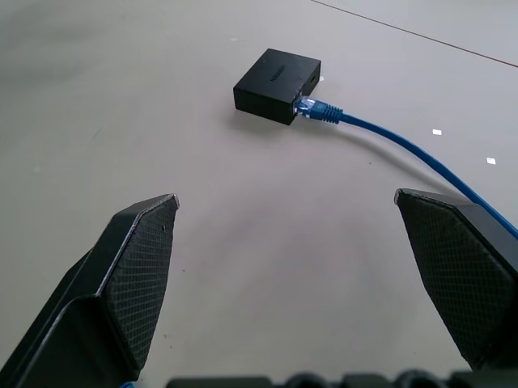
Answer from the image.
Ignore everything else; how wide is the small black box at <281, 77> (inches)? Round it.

Approx. 2 in

